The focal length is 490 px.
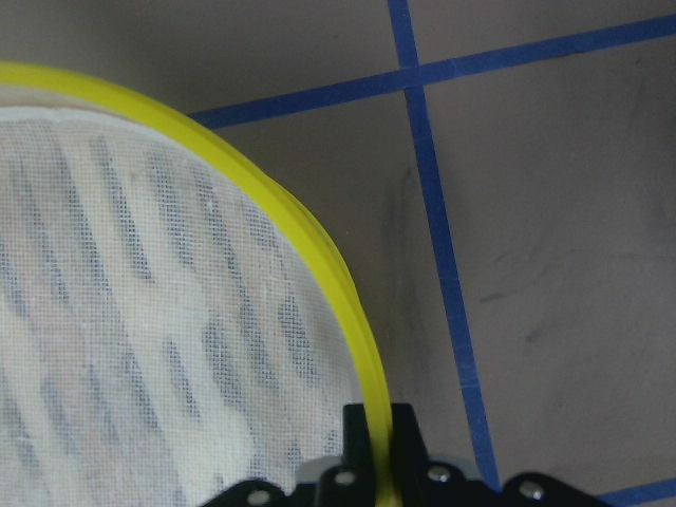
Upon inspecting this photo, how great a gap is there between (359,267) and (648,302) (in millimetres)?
152

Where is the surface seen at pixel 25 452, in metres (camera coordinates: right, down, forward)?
(-0.121, 0.077, 0.184)

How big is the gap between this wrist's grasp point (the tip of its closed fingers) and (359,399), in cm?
1.9

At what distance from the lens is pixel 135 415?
183mm

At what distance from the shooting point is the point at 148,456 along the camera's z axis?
0.182m

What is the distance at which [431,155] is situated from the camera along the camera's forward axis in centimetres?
25.0

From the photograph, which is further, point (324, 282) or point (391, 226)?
point (391, 226)

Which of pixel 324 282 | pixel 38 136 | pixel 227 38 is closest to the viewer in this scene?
pixel 324 282

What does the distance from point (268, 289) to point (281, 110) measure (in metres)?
0.110

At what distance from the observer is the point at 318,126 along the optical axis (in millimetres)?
249

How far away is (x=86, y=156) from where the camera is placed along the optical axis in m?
0.174

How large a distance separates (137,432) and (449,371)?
0.495 ft

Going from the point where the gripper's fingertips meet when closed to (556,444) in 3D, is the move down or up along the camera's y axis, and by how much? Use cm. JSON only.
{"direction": "down", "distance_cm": 4.2}

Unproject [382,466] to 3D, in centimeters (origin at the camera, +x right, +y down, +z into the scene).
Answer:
(1.1, 6.1, 13.7)

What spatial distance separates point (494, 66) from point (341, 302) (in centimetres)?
17.0

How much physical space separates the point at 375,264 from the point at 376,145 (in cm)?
6.1

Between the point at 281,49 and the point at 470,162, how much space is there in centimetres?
11.2

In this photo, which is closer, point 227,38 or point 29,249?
point 29,249

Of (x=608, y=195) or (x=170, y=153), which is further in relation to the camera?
(x=608, y=195)

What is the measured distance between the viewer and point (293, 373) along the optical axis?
0.177 meters

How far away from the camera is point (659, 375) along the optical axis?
0.840 feet

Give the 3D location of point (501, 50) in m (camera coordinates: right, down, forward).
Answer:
(0.080, -0.102, 0.248)

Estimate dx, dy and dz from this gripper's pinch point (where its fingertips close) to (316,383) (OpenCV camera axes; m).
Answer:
(-0.021, -0.012, 0.015)

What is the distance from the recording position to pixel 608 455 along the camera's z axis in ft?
0.845

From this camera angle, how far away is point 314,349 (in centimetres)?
17.5

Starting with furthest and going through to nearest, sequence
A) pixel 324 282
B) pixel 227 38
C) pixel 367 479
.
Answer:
pixel 227 38 → pixel 324 282 → pixel 367 479

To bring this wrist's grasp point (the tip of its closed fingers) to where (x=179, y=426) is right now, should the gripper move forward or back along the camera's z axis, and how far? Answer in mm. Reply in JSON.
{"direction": "forward", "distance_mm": 23}
